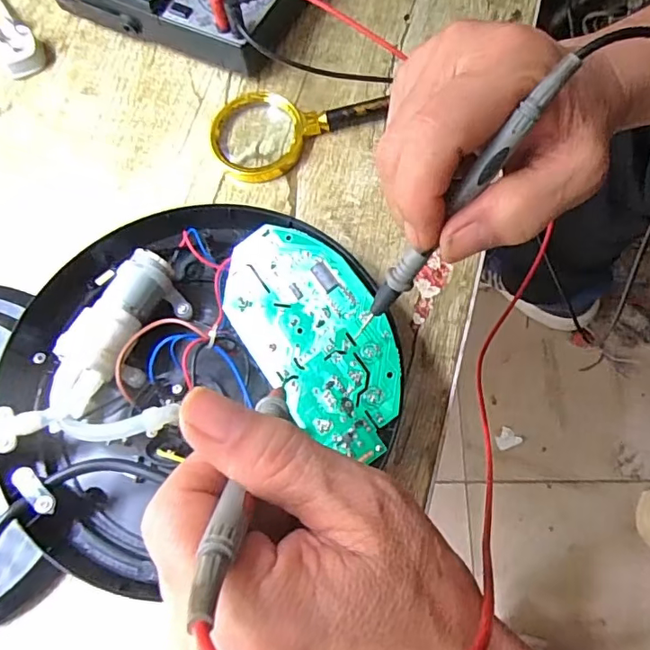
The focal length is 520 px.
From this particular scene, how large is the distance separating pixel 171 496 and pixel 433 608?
0.082 metres

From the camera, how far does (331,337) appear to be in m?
0.286

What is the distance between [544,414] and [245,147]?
60.6cm

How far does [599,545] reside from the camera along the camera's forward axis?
0.723m

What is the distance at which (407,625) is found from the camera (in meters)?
0.141

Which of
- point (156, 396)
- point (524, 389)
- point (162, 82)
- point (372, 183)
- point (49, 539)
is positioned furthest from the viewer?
point (524, 389)

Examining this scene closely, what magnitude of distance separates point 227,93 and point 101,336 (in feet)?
0.735

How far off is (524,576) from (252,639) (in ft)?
2.317

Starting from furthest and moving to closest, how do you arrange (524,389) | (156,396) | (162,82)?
(524,389), (162,82), (156,396)

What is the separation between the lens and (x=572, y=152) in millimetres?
198

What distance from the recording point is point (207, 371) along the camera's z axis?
0.310 metres

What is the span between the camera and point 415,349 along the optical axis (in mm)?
329

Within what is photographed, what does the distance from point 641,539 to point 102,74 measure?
2.789 feet

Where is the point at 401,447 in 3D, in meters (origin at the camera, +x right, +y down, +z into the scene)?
(0.046, 0.074, 0.315)

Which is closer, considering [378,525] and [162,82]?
[378,525]

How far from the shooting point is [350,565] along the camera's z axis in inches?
5.67

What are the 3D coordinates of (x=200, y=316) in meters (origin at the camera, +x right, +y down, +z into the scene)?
(-0.080, -0.005, 0.330)

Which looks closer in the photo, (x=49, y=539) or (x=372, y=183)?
(x=49, y=539)

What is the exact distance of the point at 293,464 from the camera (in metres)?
0.153

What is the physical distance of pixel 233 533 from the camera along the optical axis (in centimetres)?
13.7

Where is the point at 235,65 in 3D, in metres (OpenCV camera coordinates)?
(-0.067, -0.194, 0.381)

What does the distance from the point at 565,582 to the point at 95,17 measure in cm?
84.4
